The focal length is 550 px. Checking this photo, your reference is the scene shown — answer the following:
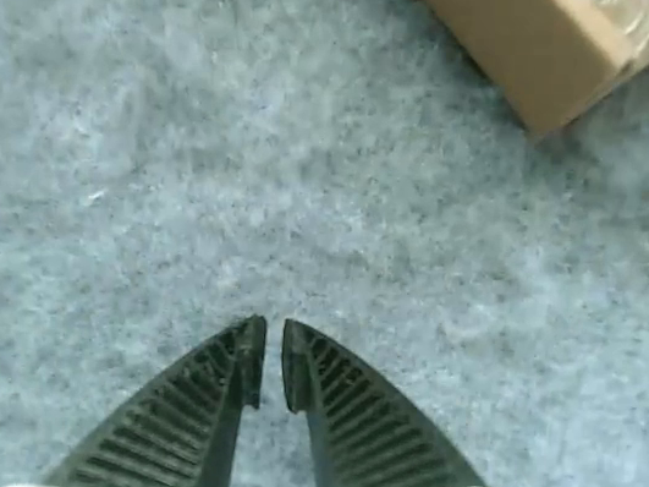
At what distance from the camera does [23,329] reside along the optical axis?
0.455 ft

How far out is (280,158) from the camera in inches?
5.61

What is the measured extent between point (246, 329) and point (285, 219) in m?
0.034

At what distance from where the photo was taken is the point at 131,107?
0.474ft

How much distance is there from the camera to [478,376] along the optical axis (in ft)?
0.446

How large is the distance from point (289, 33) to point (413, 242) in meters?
0.065

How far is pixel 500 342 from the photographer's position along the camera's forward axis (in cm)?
13.7

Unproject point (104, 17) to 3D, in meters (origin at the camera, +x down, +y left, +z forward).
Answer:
(-0.061, 0.059, 0.147)

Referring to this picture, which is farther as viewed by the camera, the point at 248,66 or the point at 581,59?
the point at 248,66

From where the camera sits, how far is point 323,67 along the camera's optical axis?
0.145 meters

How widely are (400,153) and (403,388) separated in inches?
2.32

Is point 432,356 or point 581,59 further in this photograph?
point 432,356

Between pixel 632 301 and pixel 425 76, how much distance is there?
0.250ft

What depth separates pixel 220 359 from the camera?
0.361 feet

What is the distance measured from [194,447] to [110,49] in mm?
109

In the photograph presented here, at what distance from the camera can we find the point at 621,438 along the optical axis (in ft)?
0.439

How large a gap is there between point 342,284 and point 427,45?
0.219ft

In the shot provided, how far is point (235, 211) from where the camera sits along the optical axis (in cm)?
14.1

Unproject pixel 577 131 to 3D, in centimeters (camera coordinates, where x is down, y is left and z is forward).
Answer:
(-2.9, -6.5, 14.3)

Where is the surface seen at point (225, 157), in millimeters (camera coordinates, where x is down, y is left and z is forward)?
(-22, 26, 143)

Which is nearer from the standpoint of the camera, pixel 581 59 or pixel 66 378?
pixel 581 59
